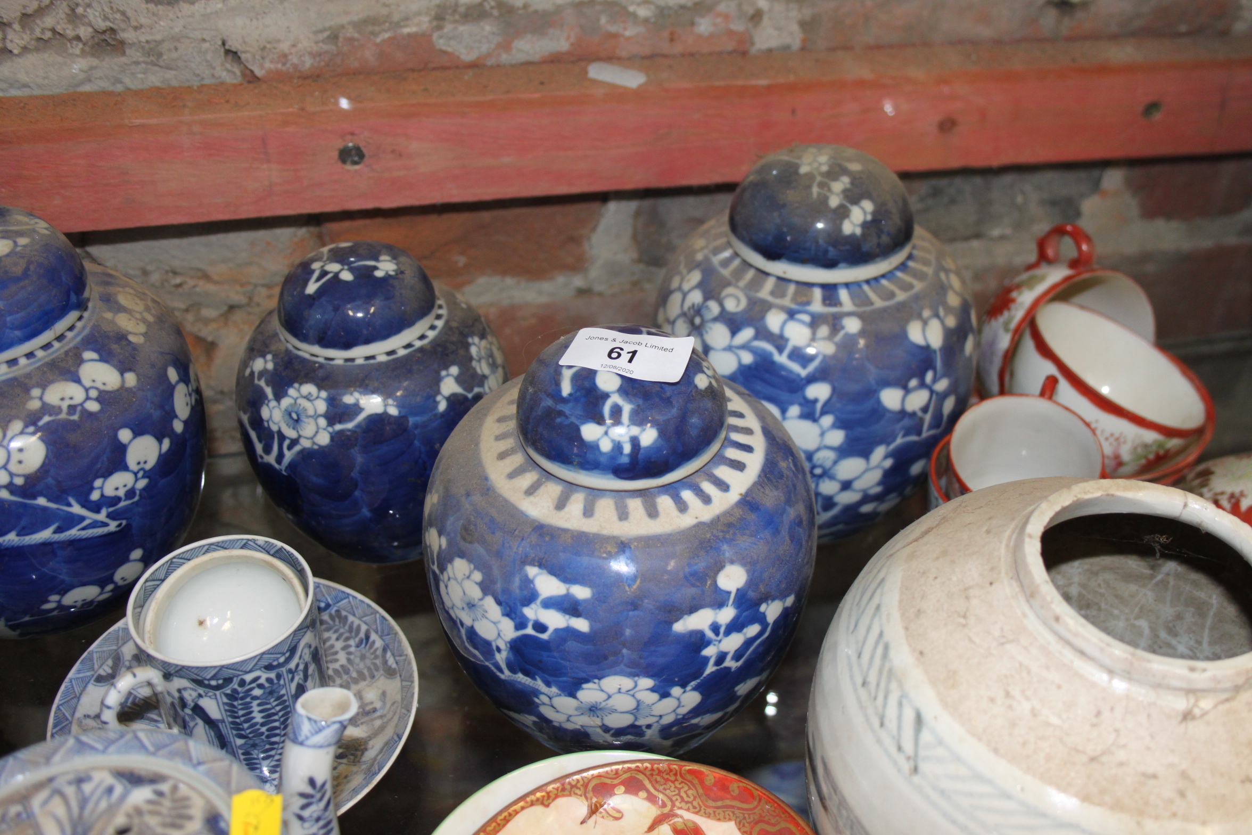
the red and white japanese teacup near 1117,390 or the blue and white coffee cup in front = blue and white coffee cup
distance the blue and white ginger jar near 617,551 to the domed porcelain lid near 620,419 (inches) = 1.5
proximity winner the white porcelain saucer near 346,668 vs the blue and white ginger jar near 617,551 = blue and white ginger jar
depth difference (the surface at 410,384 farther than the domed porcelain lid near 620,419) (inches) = 3.0
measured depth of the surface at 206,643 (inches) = 16.5
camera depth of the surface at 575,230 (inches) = 23.3
